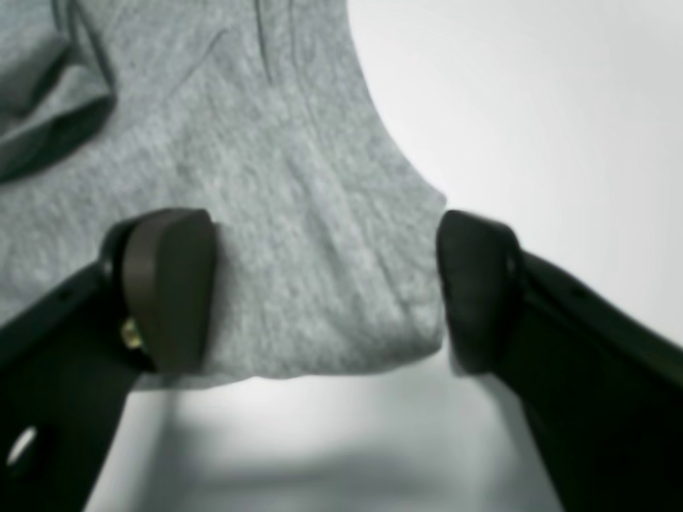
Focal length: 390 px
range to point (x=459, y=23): 5.1 inches
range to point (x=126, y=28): 5.1 inches
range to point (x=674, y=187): 4.7 inches
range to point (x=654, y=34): 5.1 inches
